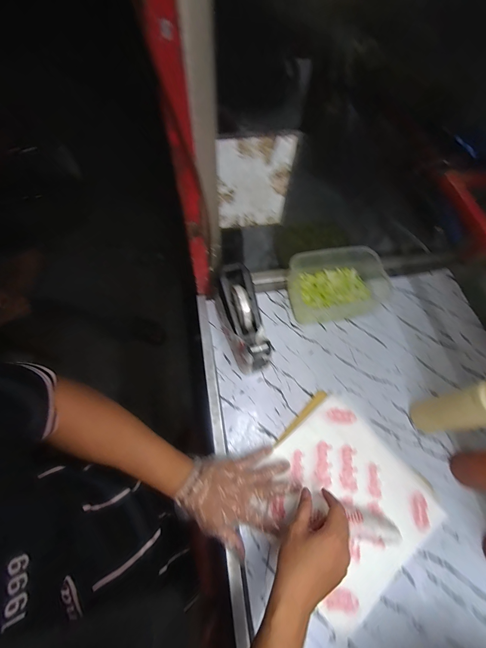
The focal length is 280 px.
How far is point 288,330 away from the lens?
60.3cm

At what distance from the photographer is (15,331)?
1.23 metres

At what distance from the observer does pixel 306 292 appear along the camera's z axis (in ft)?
2.05

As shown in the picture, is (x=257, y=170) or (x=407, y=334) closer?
(x=257, y=170)

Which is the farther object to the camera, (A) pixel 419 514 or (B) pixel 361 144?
(B) pixel 361 144

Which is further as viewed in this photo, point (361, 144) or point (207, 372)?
point (361, 144)

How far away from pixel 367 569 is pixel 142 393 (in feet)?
4.30

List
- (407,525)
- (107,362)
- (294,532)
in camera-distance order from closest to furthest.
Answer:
(294,532) < (407,525) < (107,362)

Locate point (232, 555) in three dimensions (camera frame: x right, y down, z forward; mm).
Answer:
(-15, 354, 426)

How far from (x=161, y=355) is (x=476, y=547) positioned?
1401mm

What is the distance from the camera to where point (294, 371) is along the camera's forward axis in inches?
22.37

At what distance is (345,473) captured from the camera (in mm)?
490

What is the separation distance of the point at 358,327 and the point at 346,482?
0.30 m

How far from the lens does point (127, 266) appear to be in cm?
140.3

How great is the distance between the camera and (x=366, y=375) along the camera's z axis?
57.4 centimetres

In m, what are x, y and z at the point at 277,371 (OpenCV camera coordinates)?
(0.070, 0.096, 0.566)

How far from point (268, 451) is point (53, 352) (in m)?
1.32

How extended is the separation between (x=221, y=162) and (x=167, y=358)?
4.302ft

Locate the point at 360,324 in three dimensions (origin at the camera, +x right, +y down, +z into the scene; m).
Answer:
(0.257, 0.000, 0.609)

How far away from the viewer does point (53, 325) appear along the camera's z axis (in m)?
1.33

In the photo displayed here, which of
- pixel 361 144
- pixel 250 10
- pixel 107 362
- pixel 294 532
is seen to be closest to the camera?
pixel 294 532

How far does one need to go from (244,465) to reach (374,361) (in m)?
0.34

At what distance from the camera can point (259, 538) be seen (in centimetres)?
45.2
